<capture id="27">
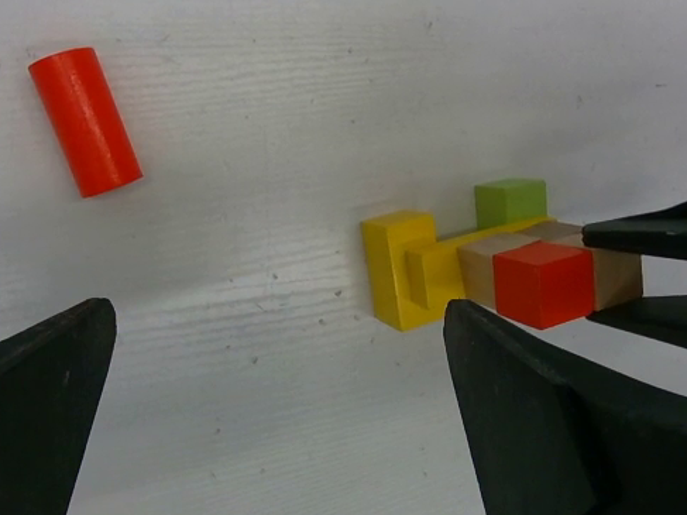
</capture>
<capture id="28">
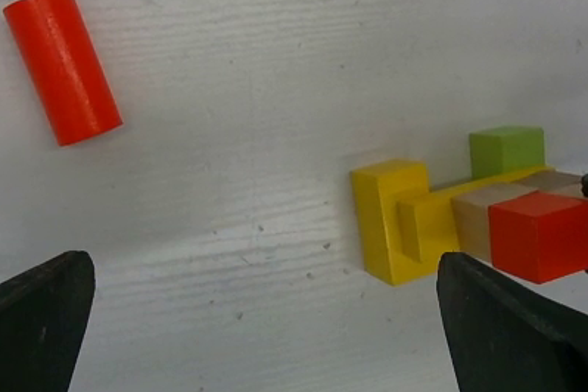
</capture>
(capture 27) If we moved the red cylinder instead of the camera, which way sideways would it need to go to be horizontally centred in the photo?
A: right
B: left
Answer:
A
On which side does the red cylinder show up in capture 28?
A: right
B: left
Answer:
B
